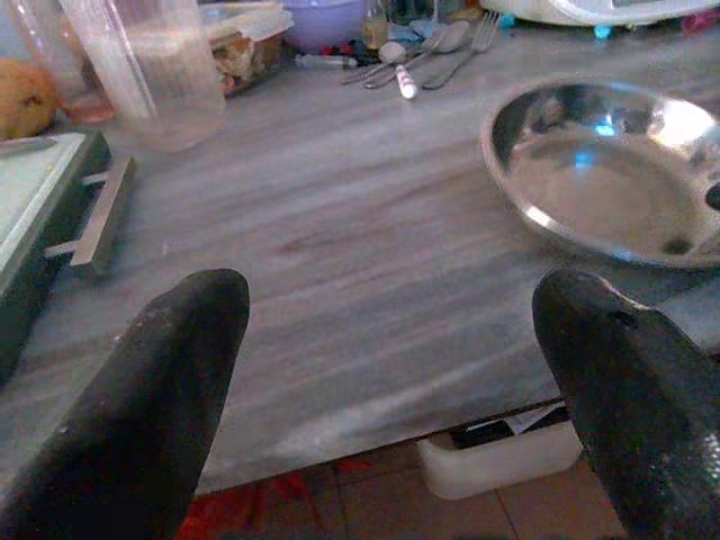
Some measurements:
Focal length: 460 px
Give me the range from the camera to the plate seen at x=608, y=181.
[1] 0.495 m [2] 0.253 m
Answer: 2
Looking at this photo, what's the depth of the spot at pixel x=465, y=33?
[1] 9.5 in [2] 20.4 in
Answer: 2
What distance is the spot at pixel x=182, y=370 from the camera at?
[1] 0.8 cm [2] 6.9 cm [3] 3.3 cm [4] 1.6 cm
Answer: 2
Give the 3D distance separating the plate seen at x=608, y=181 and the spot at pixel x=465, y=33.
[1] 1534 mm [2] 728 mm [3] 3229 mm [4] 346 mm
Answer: 4
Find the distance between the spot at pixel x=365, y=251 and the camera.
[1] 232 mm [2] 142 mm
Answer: 1
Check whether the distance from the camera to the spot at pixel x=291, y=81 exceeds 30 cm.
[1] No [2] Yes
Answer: 2
